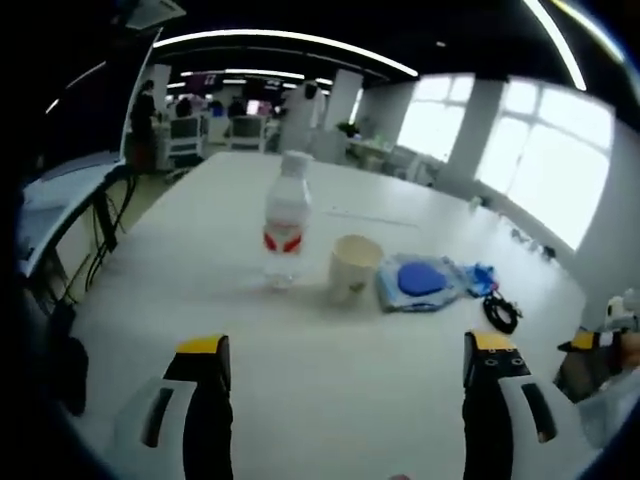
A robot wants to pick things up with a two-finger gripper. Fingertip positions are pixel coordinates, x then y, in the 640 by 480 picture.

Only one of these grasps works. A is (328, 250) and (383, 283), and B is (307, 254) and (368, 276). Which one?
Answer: A

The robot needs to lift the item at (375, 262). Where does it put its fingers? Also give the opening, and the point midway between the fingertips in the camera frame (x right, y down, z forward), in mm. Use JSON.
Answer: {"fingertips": [[323, 256], [383, 278]], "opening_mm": 85, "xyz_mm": [15, 29, 281]}

